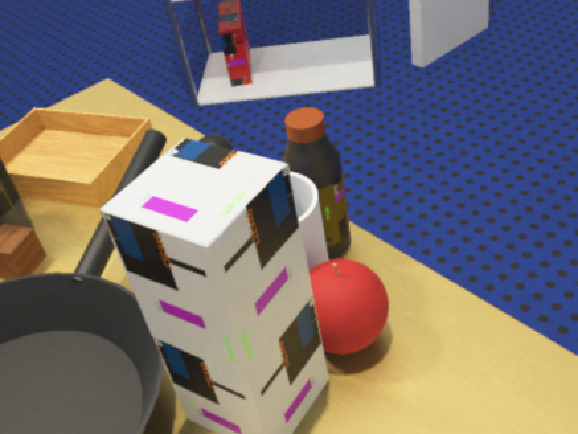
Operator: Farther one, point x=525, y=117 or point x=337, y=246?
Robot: Point x=525, y=117.
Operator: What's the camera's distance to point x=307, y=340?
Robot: About 18.8 inches.
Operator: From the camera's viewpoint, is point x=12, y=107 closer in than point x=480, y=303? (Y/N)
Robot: N.
